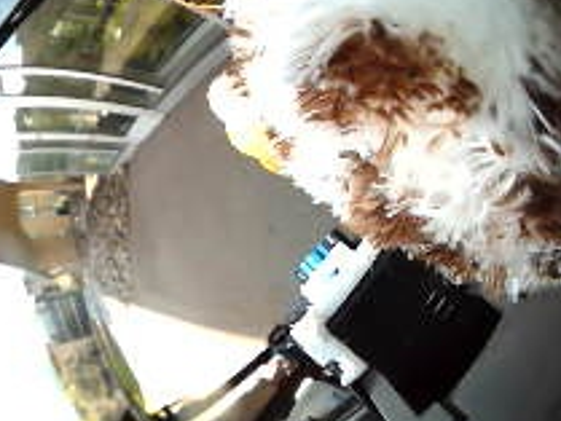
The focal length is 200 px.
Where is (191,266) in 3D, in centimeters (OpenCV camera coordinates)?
(-101.7, 65.6, 217.6)

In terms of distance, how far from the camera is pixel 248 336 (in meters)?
1.757

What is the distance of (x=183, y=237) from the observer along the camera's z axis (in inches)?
87.54

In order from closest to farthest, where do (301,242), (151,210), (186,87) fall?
1. (301,242)
2. (186,87)
3. (151,210)

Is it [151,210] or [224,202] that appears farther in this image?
[151,210]

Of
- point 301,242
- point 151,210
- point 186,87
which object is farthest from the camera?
point 151,210

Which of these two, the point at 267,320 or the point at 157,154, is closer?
the point at 267,320

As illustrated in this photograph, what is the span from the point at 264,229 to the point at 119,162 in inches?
147.07

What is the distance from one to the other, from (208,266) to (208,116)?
1.532 meters

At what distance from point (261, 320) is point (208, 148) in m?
1.667

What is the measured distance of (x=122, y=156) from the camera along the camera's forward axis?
3137 millimetres

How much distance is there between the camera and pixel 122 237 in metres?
3.653

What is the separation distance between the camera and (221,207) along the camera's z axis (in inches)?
70.75

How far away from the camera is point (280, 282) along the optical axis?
4.953ft

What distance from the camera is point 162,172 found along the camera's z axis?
7.931 feet

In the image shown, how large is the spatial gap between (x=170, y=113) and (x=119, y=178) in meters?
2.434

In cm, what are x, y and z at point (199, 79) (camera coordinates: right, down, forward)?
(-84.4, -142.3, 184.7)

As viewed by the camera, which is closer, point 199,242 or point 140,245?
point 199,242

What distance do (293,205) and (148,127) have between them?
257.3cm

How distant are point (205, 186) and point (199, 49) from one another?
134.5 centimetres

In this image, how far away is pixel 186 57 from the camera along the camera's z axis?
158.9 centimetres

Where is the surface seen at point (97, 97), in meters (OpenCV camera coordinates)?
(-2.080, -1.323, 1.588)

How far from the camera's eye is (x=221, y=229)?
183.0 cm
